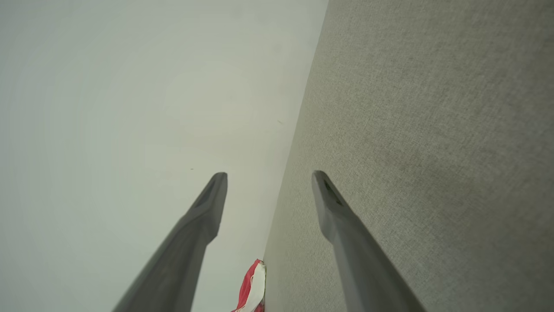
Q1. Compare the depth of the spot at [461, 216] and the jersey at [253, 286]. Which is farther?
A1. the jersey at [253, 286]

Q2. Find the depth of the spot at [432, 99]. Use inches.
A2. 5.4 in

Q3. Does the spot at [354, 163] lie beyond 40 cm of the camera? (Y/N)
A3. N

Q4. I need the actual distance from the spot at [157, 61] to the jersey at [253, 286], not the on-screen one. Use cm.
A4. 63.9 cm

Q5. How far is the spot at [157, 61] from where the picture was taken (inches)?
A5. 19.6 in

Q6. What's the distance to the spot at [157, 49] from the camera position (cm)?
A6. 48.6 cm

